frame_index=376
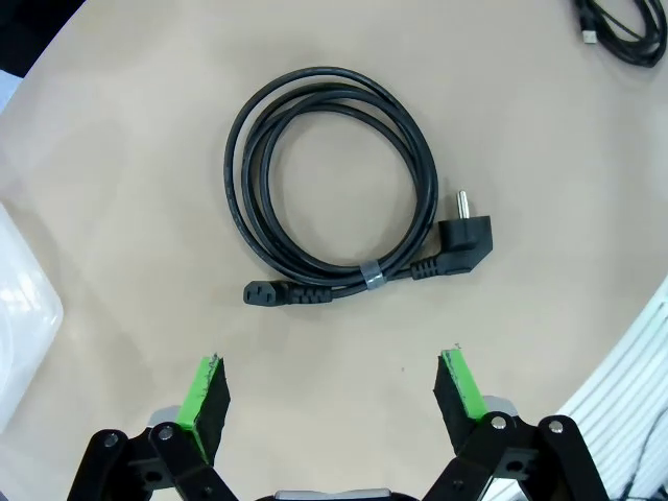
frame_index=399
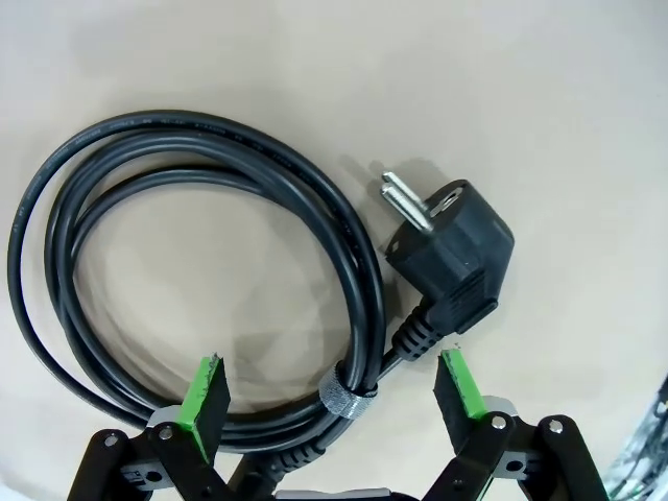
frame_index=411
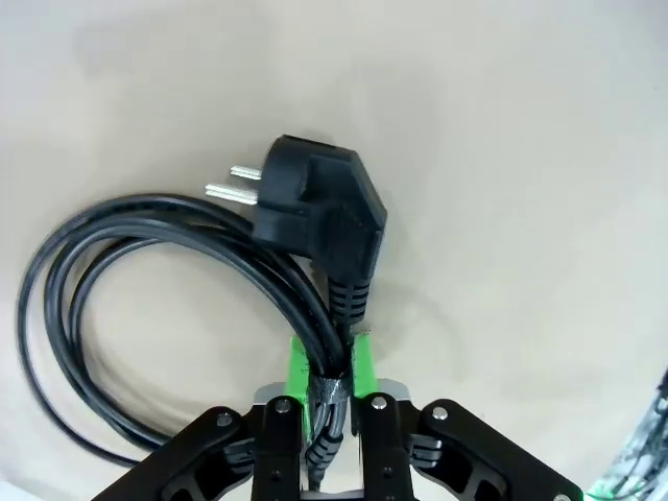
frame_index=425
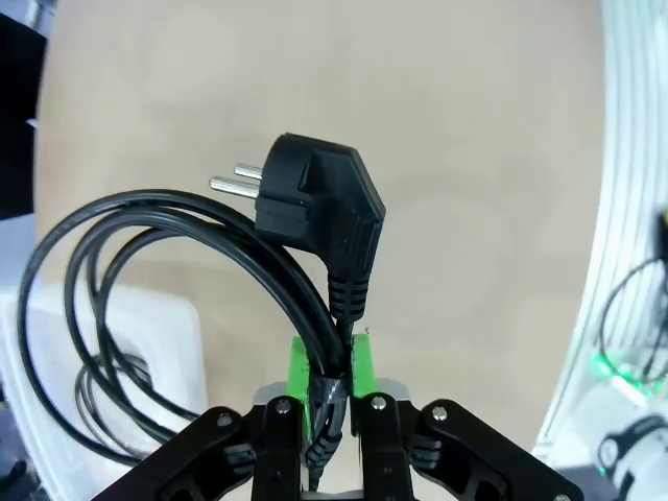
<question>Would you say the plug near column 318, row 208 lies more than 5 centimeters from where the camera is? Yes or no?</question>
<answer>yes</answer>
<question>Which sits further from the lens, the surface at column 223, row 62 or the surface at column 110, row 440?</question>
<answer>surface at column 110, row 440</answer>
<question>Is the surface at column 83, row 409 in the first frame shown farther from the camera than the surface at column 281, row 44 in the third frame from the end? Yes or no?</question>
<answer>yes</answer>
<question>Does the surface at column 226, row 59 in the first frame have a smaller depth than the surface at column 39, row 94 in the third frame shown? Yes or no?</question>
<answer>no</answer>
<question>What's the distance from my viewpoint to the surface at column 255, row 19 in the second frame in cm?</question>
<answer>10.7</answer>
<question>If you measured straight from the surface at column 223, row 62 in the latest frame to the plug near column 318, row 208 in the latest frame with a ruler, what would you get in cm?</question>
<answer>25.7</answer>
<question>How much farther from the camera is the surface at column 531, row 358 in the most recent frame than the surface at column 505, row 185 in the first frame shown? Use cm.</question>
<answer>6.8</answer>
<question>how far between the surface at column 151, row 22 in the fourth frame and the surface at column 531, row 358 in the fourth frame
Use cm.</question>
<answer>50.0</answer>
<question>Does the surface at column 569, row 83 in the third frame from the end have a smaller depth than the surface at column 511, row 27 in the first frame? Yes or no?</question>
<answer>yes</answer>
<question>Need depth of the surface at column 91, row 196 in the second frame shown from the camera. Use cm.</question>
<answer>12.6</answer>
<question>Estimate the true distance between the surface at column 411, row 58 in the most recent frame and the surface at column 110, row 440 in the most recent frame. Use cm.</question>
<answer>53.7</answer>
